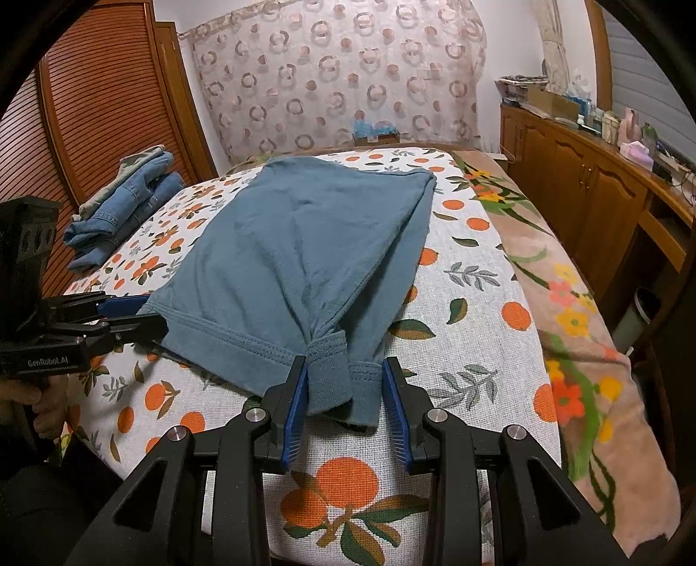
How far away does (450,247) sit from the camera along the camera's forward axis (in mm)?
197

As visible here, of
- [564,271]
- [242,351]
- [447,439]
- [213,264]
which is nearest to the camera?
[447,439]

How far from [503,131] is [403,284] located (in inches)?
82.98

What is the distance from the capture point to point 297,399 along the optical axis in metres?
0.09

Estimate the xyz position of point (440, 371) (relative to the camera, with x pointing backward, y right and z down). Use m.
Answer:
(-0.131, 0.049, 0.038)

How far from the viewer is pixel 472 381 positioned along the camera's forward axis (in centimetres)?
12.3

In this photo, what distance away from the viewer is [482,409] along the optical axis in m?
0.11

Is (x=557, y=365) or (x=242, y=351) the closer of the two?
(x=242, y=351)

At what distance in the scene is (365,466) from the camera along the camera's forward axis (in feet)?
0.34

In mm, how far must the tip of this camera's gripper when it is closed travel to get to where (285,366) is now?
32

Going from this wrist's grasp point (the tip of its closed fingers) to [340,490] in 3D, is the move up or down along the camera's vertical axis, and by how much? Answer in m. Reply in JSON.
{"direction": "down", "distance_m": 0.047}

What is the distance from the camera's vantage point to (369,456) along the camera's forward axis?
108 mm

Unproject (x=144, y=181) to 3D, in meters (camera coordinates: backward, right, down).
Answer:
(-0.388, -0.375, -0.216)

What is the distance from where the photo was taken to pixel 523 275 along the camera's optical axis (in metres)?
0.52

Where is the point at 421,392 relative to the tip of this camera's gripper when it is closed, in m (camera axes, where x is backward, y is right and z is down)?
(0.035, 0.027, -0.001)

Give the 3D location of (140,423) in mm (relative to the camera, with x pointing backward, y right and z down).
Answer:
(-130, -132, 83)

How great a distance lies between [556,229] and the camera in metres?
1.13

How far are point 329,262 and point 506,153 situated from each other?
205.6 cm

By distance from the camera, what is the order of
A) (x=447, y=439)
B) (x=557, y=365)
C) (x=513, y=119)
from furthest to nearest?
(x=513, y=119) → (x=557, y=365) → (x=447, y=439)

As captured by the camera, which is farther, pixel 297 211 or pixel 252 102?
pixel 252 102

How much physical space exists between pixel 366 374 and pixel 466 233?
0.488 feet

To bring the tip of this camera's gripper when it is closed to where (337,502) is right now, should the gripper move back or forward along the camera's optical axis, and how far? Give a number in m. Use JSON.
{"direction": "back", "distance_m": 0.035}

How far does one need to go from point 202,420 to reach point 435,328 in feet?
0.47

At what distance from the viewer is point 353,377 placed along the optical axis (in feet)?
0.41

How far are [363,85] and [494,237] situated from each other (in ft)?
6.32

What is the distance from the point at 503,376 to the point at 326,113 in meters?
2.07

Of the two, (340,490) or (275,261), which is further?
(275,261)
